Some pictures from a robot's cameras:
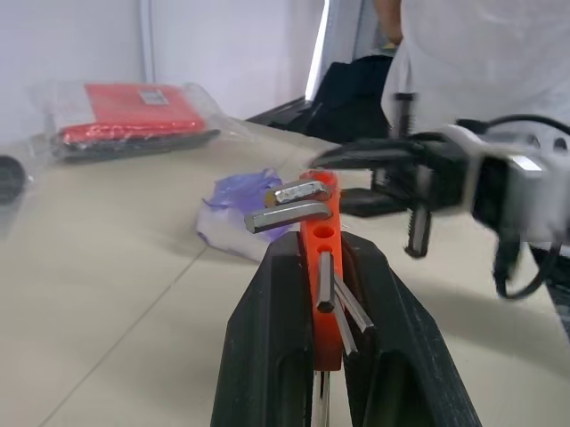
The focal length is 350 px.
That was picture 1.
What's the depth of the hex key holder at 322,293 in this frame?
About 6.7 centimetres
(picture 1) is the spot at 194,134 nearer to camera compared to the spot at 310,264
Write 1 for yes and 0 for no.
0
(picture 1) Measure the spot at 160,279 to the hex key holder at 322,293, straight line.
About 29.5 centimetres
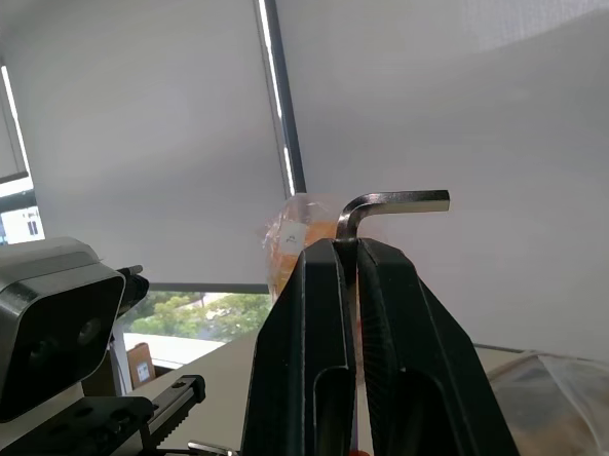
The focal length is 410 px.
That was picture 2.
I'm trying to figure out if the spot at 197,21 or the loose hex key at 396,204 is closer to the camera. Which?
The loose hex key at 396,204
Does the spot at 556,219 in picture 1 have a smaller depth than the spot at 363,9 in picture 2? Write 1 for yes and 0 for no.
1
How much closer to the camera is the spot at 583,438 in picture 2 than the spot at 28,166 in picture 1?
12.5 centimetres
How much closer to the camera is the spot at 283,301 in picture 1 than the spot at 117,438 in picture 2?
7.0 centimetres
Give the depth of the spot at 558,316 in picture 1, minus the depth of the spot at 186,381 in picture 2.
17.5 centimetres
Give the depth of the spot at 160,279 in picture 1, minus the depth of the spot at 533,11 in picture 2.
-20.4 centimetres
